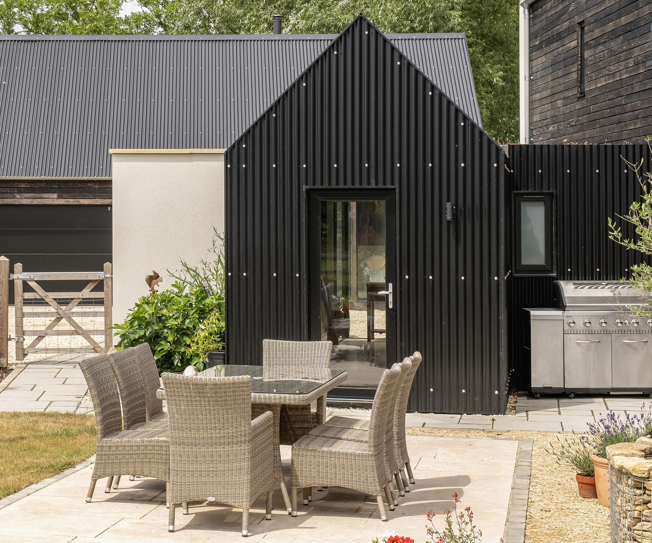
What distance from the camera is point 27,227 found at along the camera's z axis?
17188 mm

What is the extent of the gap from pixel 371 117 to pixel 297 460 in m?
4.37

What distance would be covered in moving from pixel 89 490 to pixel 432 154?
480 cm

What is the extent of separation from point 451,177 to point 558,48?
7910mm

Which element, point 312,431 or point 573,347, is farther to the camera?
point 573,347

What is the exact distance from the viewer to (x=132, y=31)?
103 feet

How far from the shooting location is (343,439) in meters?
5.20

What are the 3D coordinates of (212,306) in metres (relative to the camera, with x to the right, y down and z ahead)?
(-1.45, 0.45, 9.69)

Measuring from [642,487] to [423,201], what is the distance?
459 centimetres

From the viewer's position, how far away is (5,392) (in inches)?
358

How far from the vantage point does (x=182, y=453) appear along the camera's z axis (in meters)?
4.73

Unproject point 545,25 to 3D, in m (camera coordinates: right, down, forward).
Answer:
(4.34, -4.85, 14.93)

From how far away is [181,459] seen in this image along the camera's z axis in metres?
4.73

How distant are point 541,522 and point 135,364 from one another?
123 inches

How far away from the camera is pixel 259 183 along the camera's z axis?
8391 millimetres

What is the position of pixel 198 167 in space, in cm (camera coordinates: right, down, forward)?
(-198, -162, 1174)

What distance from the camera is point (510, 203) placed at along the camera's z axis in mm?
9250

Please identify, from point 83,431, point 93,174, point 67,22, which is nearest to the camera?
point 83,431

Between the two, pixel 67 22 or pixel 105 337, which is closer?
pixel 105 337

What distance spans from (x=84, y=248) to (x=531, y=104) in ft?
34.0

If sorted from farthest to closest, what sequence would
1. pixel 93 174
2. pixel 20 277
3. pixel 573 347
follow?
pixel 93 174 → pixel 20 277 → pixel 573 347

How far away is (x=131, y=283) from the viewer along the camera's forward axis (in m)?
11.8

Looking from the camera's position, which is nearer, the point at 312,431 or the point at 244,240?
the point at 312,431
